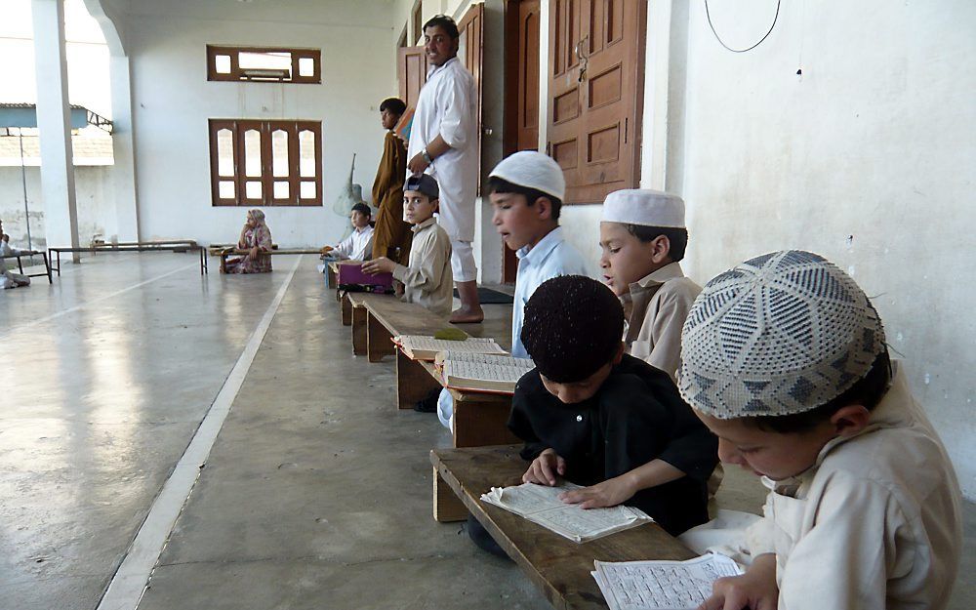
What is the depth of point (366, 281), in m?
4.473
